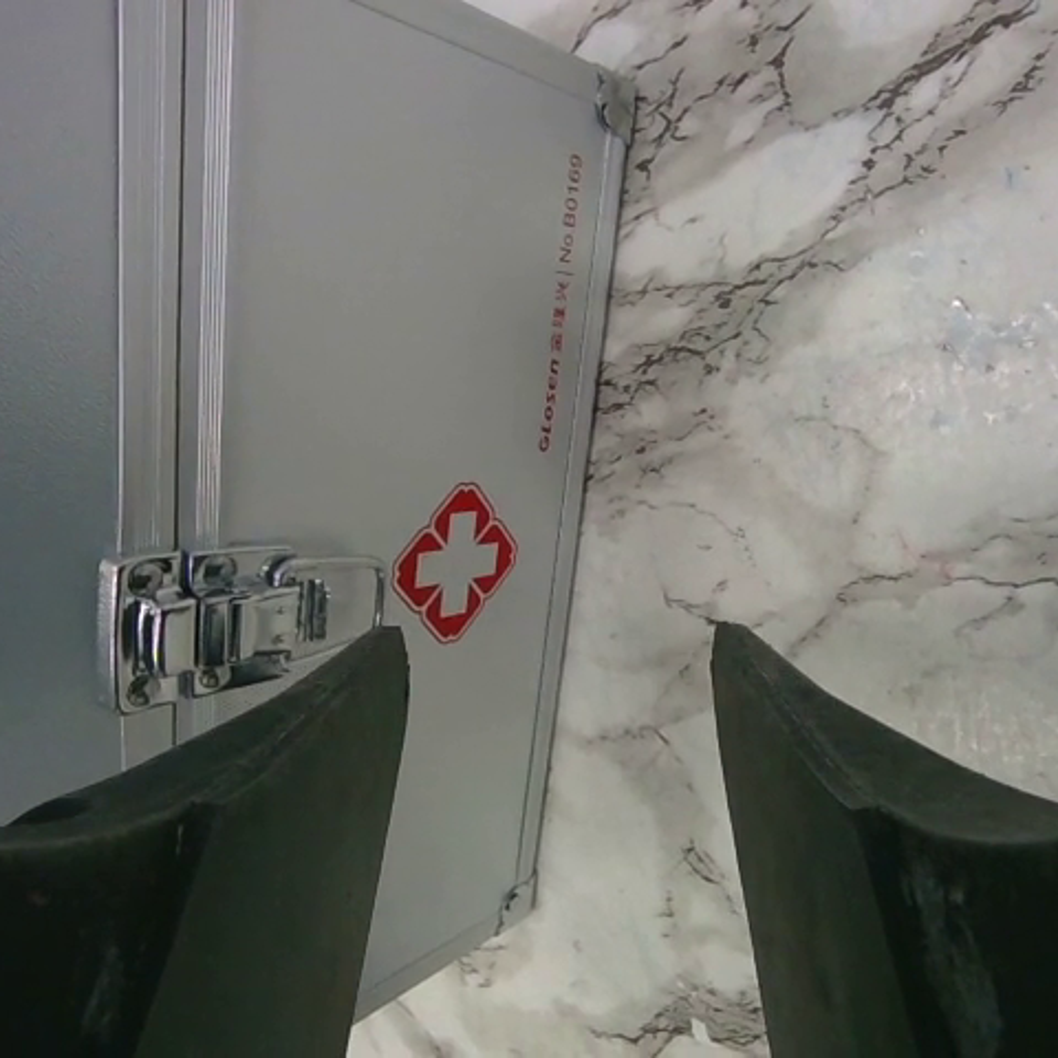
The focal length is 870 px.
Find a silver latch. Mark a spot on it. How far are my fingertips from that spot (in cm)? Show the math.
Where the fingertips would meet: pixel (556, 648), depth ~ 14.9 cm
Silver latch: pixel (197, 622), depth ~ 15.7 cm
Forward = object depth - fingertip depth = 15.7 - 14.9 = 0.8 cm
Right of the fingertips ~ -6.6 cm
Down from the fingertips ~ -0.3 cm
Total distance = sqrt(forward**2 + right**2 + down**2) = sqrt(0.8**2 + (-6.6)**2 + (-0.3)**2) = 6.7 cm
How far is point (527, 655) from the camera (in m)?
0.25
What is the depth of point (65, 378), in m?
0.14
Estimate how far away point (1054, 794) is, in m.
0.18
